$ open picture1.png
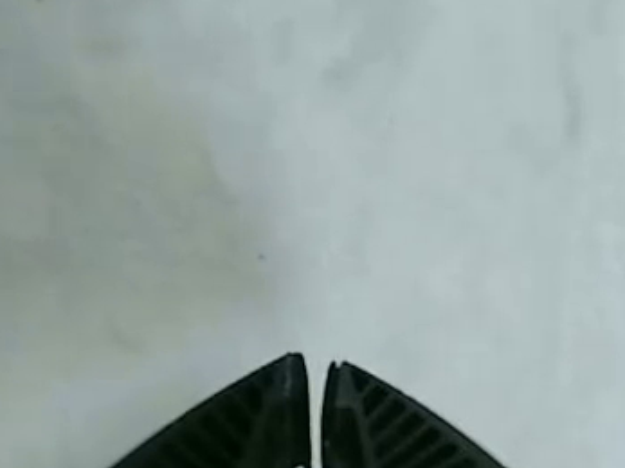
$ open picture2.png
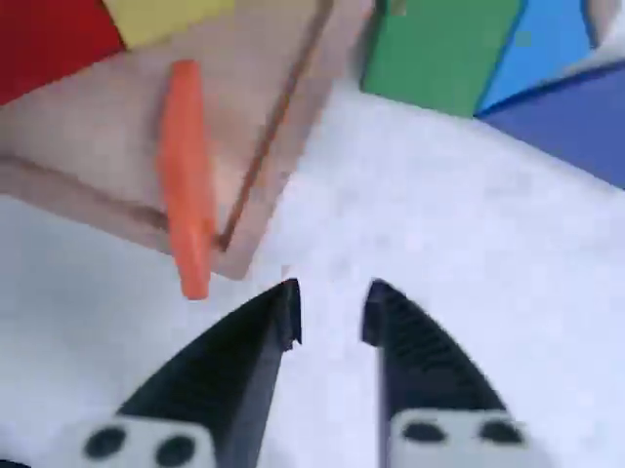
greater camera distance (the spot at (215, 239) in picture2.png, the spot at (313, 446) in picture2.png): The spot at (313, 446) in picture2.png
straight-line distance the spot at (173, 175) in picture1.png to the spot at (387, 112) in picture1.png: 0.039m
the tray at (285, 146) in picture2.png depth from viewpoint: 0.156m
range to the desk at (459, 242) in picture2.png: 0.171m
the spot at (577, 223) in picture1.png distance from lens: 0.148m
